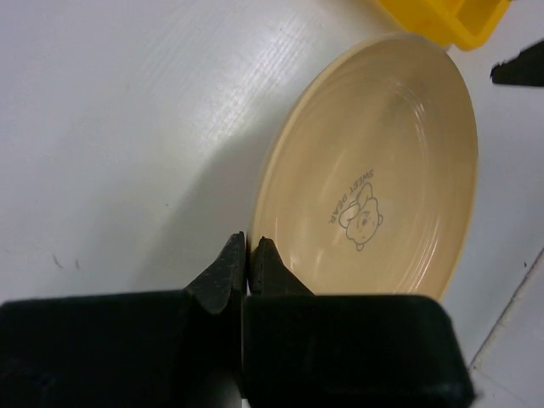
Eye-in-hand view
Could you check which is nearer to the camera, the pale orange plate near (375, 144) or point (434, 20)? Format: JSON Answer: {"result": "pale orange plate near (375, 144)"}
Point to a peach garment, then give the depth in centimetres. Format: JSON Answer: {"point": null, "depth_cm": null}
